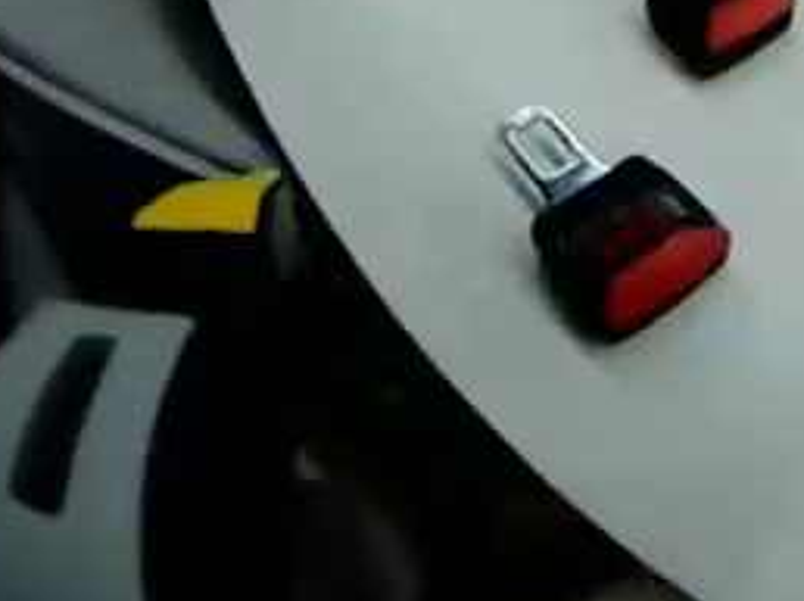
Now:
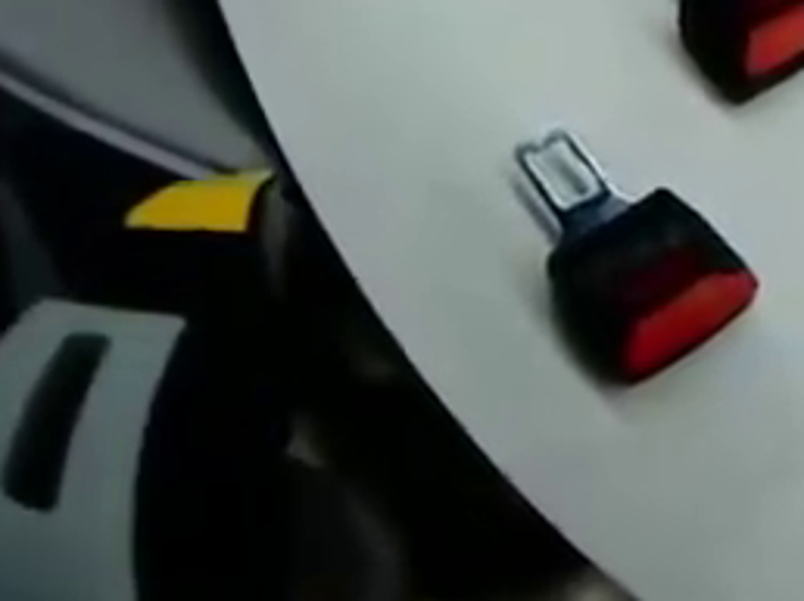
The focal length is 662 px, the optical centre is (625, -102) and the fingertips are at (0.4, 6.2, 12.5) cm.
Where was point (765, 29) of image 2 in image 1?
[725, 8]
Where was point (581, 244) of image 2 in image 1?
[562, 211]
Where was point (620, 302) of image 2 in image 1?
[600, 261]
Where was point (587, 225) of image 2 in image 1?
[567, 193]
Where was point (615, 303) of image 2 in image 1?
[596, 262]
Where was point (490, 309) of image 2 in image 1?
[482, 279]
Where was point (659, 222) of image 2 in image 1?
[634, 186]
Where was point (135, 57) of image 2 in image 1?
[143, 64]
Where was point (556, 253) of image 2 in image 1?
[539, 222]
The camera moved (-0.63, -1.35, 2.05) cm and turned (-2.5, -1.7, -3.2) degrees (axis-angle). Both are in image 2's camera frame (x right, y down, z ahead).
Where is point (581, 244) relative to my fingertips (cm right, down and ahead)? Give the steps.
In image 1: (562, 211)
Lens distortion: too large to triangulate
Depth by eye ≈ 17.3 cm
Right of the camera ≈ -1.3 cm
Down from the camera ≈ 10.1 cm
Offset = (right, down, depth) - fingertips = (-1.3, 10.1, 17.3) - (0.4, 6.2, 12.5) = (-1.7, 3.9, 4.8) cm
Between the fingers? no
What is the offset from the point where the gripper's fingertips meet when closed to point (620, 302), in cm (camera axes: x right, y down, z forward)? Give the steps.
In image 1: (600, 261)
Lens distortion: too large to triangulate
Depth by eye ≈ 15.6 cm
Right of the camera ≈ -0.1 cm
Down from the camera ≈ 11.0 cm
Offset = (right, down, depth) - fingertips = (-0.1, 11.0, 15.6) - (0.4, 6.2, 12.5) = (-0.5, 4.8, 3.1) cm
Between the fingers? no
